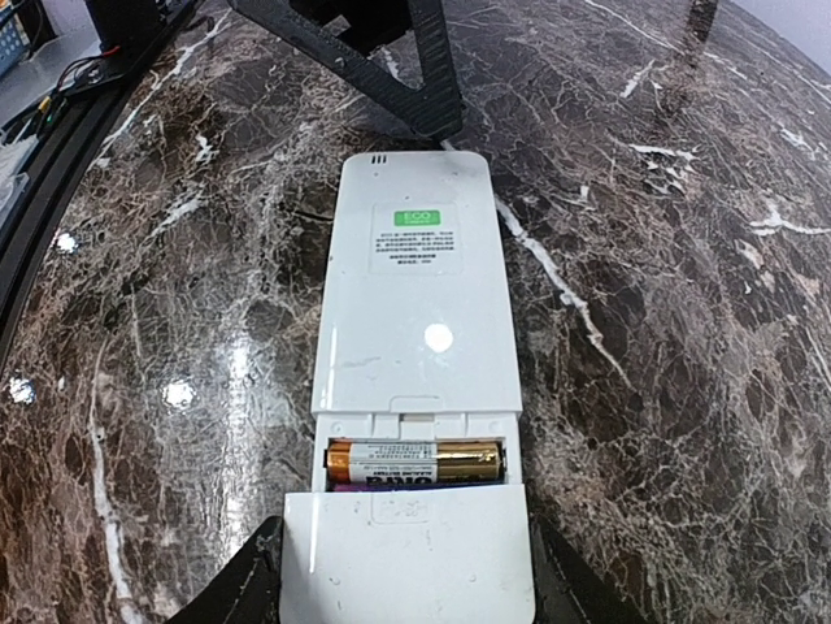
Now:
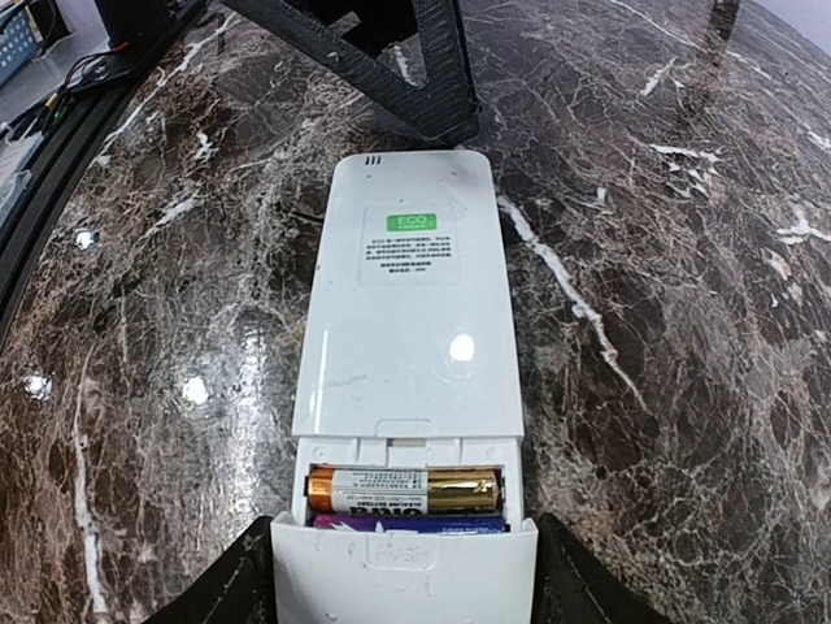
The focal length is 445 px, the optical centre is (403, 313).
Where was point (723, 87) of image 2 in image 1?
[700, 88]
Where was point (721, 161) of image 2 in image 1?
[697, 159]
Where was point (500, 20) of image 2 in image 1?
[485, 24]
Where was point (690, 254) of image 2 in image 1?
[667, 246]
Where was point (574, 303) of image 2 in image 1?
[562, 292]
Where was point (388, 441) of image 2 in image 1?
[401, 416]
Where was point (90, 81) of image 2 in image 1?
[83, 84]
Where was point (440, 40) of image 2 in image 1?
[436, 48]
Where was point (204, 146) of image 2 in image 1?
[204, 148]
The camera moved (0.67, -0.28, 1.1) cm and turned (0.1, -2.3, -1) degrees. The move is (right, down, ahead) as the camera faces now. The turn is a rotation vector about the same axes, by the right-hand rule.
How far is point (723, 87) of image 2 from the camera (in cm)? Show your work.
Same point in image 1: (700, 88)
Lens distortion: too large to triangulate
Depth: about 21.4 cm
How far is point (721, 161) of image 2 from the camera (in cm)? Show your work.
Same point in image 1: (697, 159)
Lens distortion: too large to triangulate
Depth: about 17.1 cm
